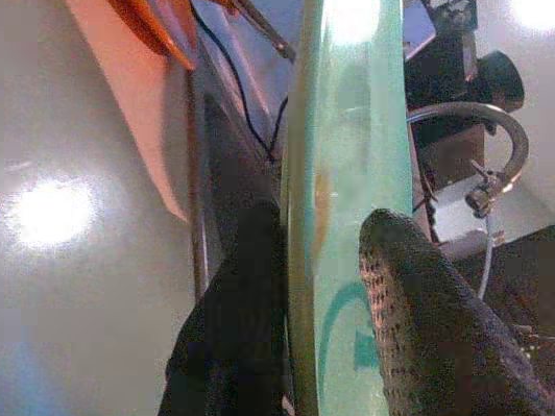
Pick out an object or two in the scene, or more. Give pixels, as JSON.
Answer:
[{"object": "plate", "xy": [344, 150]}]

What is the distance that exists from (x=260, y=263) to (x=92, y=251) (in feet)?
0.283

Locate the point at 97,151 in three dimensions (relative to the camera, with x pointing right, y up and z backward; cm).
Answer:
(-7.0, 2.2, -16.3)

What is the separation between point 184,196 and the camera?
0.237 meters

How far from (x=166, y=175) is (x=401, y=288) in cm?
17.4

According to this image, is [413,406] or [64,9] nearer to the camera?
[413,406]

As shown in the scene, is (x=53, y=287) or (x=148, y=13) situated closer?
(x=53, y=287)

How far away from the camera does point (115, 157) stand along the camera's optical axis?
17.5cm

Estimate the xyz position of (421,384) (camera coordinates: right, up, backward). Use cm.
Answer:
(2.1, -2.6, -6.3)

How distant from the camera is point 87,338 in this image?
123 mm

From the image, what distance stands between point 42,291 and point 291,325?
0.242ft

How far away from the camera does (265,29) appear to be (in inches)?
12.03

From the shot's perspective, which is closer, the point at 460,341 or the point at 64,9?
the point at 460,341

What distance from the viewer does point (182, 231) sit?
0.218 meters

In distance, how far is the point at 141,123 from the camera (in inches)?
8.51

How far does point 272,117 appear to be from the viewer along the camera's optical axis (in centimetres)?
63.0

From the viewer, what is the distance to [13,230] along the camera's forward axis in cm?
10.9

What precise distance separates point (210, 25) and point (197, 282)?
424 mm
